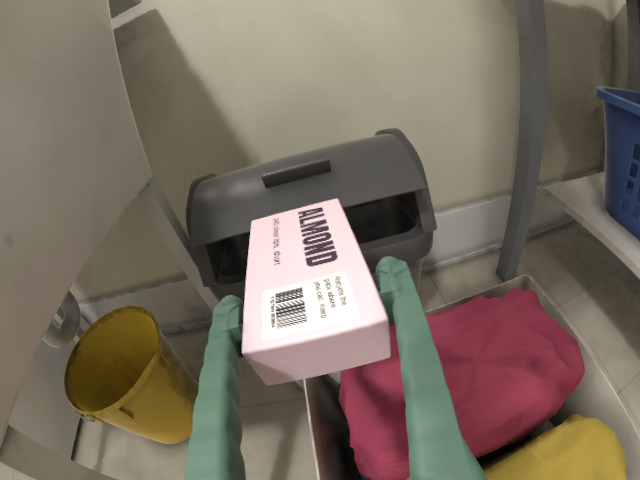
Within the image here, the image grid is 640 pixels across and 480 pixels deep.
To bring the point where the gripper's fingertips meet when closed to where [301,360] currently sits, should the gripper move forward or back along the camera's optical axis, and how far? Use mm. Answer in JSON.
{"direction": "back", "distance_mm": 39}

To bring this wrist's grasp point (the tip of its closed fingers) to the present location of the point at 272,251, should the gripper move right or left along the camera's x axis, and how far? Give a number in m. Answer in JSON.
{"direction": "left", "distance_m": 0.025}

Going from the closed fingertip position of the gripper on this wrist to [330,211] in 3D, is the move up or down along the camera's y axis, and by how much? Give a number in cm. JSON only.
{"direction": "up", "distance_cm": 5.4}

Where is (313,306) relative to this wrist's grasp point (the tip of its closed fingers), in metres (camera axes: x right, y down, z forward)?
(0.002, -0.002, -0.032)

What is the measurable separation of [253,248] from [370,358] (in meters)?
0.102

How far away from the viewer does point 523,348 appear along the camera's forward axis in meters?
0.221

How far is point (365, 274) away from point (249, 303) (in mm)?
63

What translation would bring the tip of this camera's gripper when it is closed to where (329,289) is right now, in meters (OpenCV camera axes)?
(0.010, -0.009, -0.025)

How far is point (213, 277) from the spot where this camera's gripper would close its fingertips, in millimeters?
224

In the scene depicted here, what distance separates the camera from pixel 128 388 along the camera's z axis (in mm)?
580

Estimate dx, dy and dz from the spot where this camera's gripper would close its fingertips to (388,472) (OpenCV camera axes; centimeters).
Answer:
(6.4, 16.7, 2.0)

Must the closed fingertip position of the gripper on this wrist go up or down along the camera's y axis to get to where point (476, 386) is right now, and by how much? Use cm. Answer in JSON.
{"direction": "down", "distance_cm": 10.1}

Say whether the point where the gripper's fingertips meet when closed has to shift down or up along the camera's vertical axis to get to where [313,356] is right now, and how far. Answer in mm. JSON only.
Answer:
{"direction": "down", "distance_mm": 21}

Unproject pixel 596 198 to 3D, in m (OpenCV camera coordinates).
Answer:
(0.683, -0.102, 0.480)

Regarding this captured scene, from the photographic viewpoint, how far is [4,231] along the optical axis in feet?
0.391

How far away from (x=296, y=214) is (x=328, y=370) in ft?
0.376

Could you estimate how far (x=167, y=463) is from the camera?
0.475 metres

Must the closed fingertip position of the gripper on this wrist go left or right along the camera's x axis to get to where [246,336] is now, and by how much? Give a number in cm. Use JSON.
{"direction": "left", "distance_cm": 3.0}

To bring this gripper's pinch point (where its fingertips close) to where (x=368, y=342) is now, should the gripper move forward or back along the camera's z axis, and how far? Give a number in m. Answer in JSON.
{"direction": "back", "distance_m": 0.040}

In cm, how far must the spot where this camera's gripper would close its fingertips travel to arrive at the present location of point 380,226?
45.4
